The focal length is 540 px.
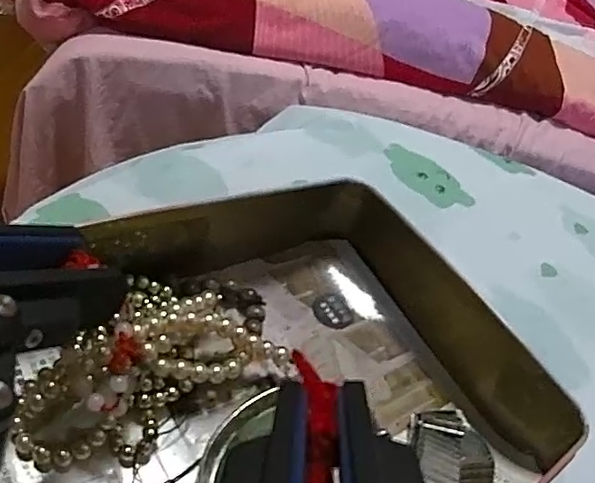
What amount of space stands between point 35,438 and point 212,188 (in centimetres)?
16.5

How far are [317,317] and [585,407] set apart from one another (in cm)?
14.1

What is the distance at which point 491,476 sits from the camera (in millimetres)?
175

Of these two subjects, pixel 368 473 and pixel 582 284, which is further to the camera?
pixel 582 284

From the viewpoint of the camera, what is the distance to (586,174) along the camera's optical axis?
0.883 metres

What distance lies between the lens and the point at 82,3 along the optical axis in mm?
767

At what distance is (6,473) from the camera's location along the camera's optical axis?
14.3cm

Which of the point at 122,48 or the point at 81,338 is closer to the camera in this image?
the point at 81,338

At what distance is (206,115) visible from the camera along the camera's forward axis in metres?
0.801

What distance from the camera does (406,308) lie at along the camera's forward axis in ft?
0.790

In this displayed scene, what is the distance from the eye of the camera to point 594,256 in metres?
0.322

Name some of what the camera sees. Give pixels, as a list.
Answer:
- red cord (323, 436)

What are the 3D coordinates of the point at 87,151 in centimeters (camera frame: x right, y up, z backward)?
(-34.0, 14.8, -82.3)

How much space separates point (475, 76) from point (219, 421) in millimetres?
828

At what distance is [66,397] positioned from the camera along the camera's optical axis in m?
0.158

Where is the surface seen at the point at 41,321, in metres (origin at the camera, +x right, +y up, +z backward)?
(-0.060, -0.018, -0.115)

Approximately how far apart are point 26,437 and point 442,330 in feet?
0.555
